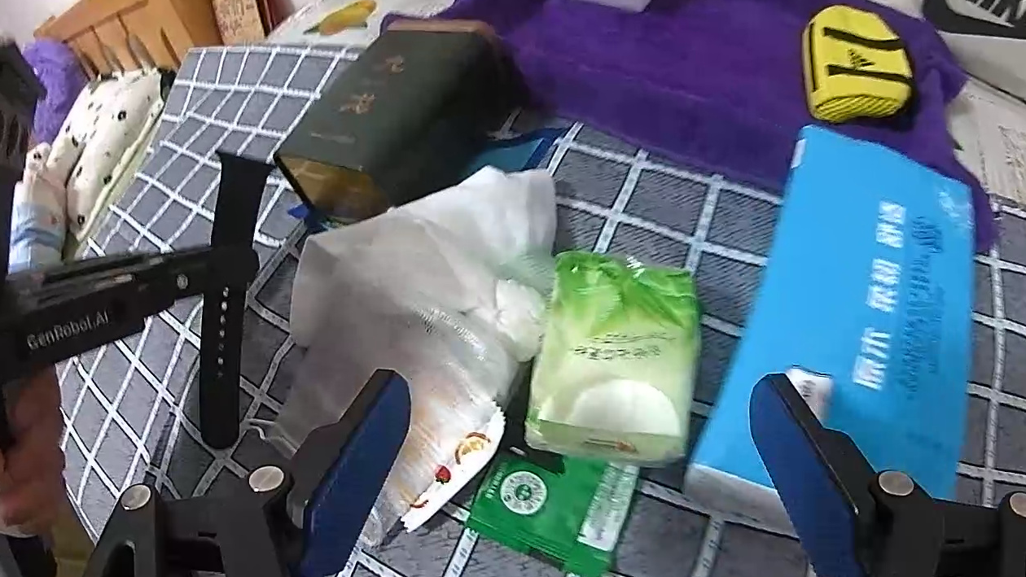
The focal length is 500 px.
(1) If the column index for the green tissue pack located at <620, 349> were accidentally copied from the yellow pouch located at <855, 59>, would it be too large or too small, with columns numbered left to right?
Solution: Too large.
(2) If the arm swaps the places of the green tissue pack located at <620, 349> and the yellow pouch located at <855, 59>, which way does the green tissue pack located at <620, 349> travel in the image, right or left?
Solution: Right.
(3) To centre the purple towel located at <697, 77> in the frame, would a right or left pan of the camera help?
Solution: Right.
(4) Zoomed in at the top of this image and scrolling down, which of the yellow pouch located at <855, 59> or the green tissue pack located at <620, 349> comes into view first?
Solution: The yellow pouch.
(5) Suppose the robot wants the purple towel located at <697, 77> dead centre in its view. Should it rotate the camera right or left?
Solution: Right.
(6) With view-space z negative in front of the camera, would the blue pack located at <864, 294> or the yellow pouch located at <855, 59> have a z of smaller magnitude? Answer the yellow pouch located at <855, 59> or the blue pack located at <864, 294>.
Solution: The blue pack.
